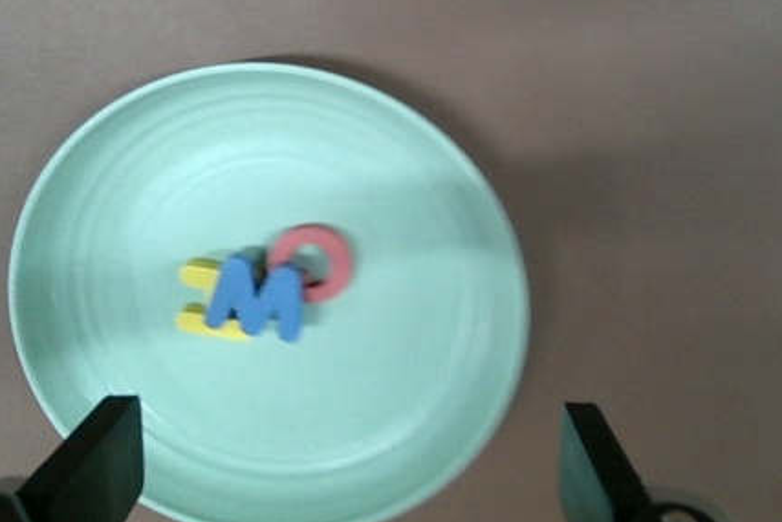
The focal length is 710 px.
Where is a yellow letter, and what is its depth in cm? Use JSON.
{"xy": [196, 321], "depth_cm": 28.9}
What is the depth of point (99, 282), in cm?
28.9
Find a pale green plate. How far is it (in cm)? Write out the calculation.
Position in the image: (411, 418)
Edge pixels: (71, 135), (470, 464)
Size in pixels = sqrt((470 - 71)^2 + (464 - 135)^2) = 517 px
Physical size: about 19.9 cm
Distance from the camera = focal length * physical size / size in pixels = 710 * 19.9 / 517 = 27.3 cm
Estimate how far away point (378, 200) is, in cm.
28.3
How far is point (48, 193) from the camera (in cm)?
26.6
